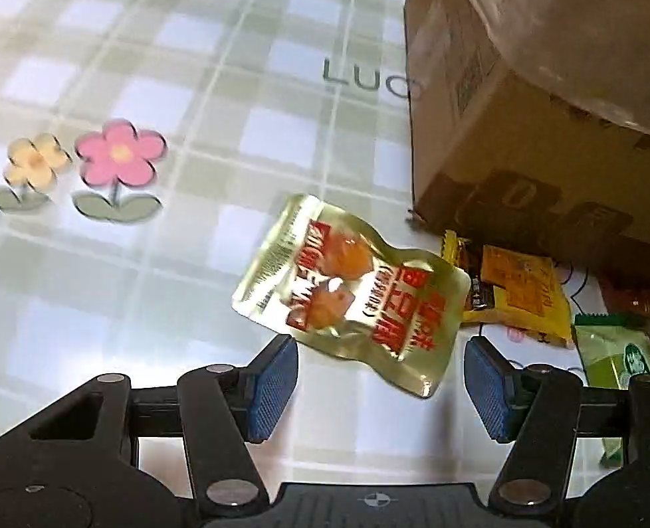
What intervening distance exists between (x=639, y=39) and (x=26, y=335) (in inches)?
9.41

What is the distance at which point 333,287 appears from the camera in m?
0.21

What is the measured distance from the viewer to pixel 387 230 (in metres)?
0.23

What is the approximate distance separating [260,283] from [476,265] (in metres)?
0.10

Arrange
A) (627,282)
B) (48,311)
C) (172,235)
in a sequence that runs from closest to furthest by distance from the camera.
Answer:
1. (48,311)
2. (172,235)
3. (627,282)

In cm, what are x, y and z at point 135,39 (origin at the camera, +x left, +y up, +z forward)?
(11.3, 12.7, 25.7)

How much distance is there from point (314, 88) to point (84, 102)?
0.415 ft

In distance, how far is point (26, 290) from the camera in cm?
17.9

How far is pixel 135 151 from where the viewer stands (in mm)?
221

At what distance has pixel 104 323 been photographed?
0.599 ft

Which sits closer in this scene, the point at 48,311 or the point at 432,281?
the point at 48,311

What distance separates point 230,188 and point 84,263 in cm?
7.4

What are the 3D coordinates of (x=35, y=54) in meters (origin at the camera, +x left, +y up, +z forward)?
(0.170, 0.115, 0.235)

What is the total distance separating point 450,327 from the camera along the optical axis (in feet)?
0.69

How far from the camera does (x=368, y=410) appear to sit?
0.20 metres

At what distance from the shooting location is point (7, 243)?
0.606 ft

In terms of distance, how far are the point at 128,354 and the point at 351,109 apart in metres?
0.17

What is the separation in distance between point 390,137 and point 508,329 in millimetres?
117

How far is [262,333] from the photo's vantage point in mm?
198

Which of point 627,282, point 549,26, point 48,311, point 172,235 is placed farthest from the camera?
point 627,282

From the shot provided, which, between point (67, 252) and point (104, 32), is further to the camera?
point (104, 32)

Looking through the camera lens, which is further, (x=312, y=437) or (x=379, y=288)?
(x=379, y=288)

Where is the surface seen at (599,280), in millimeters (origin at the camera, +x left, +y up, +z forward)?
(-146, -11, 240)
